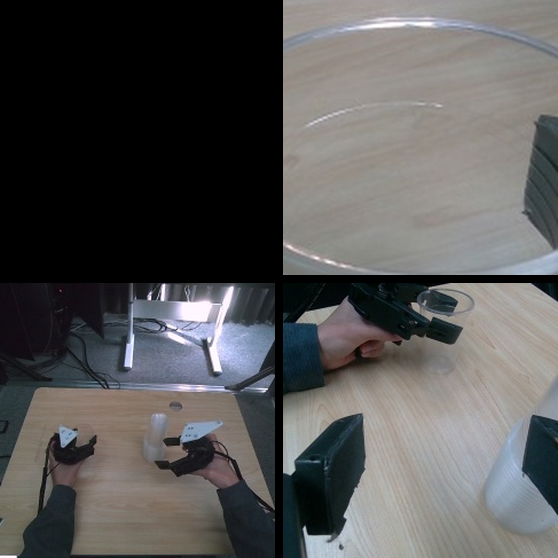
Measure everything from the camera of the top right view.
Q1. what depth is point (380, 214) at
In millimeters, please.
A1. The camera is 172 millimeters from point (380, 214).

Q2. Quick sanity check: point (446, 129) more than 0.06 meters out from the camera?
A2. Yes

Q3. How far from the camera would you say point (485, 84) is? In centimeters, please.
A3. About 13.3 centimeters.

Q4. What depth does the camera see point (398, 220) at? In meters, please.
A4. It's 0.172 meters away.

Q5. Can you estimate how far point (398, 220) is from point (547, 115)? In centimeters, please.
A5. I'd say 7.9 centimeters.

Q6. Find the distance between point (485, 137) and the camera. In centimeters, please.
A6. Close to 14.6 centimeters.

